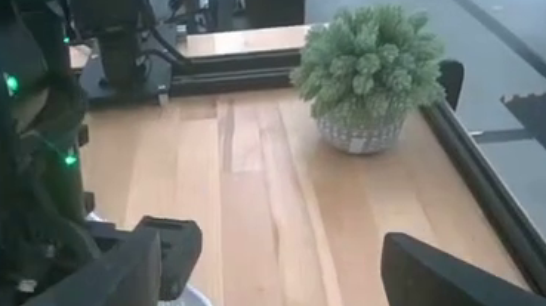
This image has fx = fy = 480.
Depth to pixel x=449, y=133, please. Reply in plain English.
The range from the camera to pixel x=449, y=133 is 53.5cm.
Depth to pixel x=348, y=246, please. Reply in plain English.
The range from the camera to pixel x=348, y=246 is 43.0cm.
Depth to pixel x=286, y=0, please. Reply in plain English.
The range from the camera to pixel x=286, y=0 is 265.1cm.
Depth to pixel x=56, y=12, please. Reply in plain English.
The range from the camera to pixel x=56, y=12 is 20.6cm.
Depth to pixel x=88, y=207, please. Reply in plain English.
The range from the camera to pixel x=88, y=207 is 26.2cm.
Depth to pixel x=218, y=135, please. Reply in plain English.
The range from the camera to pixel x=218, y=135 is 57.0cm.
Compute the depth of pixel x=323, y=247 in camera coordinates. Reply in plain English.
Pixel x=323, y=247 appears at a camera distance of 42.8cm.
